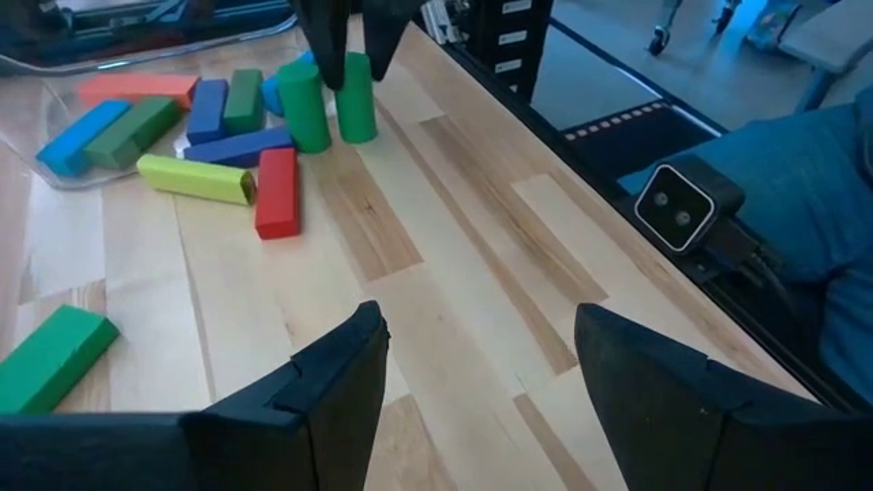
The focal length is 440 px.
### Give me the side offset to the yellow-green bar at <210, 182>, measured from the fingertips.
left by 162 millimeters

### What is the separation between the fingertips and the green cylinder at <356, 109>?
approximately 252 millimeters

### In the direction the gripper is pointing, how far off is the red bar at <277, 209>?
approximately 176 millimeters

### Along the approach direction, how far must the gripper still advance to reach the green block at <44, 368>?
approximately 79 millimeters

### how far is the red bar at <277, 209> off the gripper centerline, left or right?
left by 115 millimeters

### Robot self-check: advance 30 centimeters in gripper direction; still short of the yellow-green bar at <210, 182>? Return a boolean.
false

